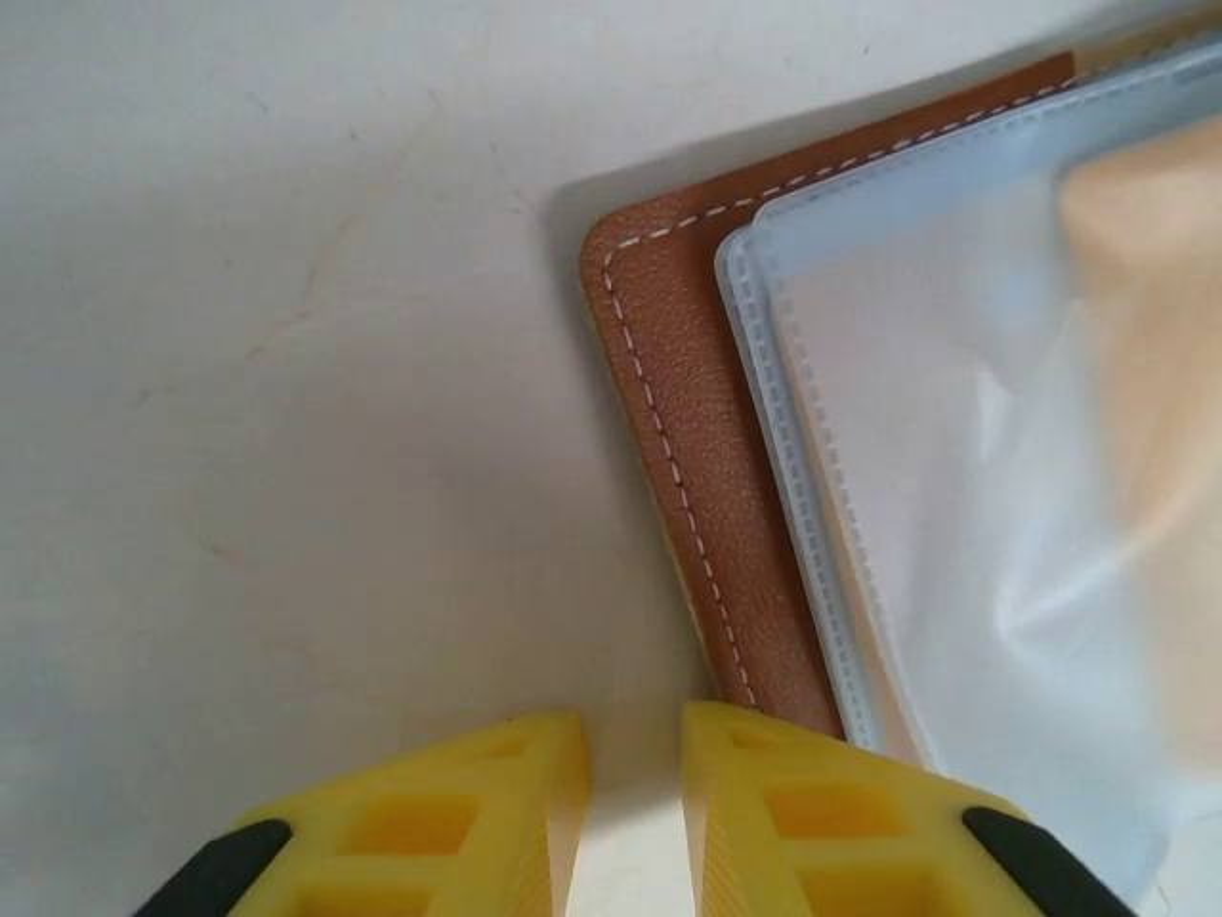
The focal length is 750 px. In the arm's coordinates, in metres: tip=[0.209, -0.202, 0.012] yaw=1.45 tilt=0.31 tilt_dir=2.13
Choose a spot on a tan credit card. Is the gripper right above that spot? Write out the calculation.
Tan credit card: pixel (1156, 249)
Spot straight below the gripper: (624, 737)
Offset right in the picture: about 0.062 m
Offset up in the picture: about 0.058 m
Picture right, in the arm's axes = (cos(yaw), sin(yaw)) = (cos(1.45), sin(1.45)) = (0.121, 0.993)
Picture up, in the arm's axes = (-sin(yaw), cos(yaw)) = (-0.993, 0.121)
Move = offset right * picture right + offset up * picture up = 0.062 * (0.121, 0.993) + 0.058 * (-0.993, 0.121) = (-0.050, 0.069) m
New position = tip + move = (0.209, -0.202) + (-0.050, 0.069) = (0.159, -0.133) m
Distance to move = sqrt((-0.050)^2 + 0.069^2) = 0.085 m
Lined up (within 0.02 m)? 0.085 >= 0.02, so no
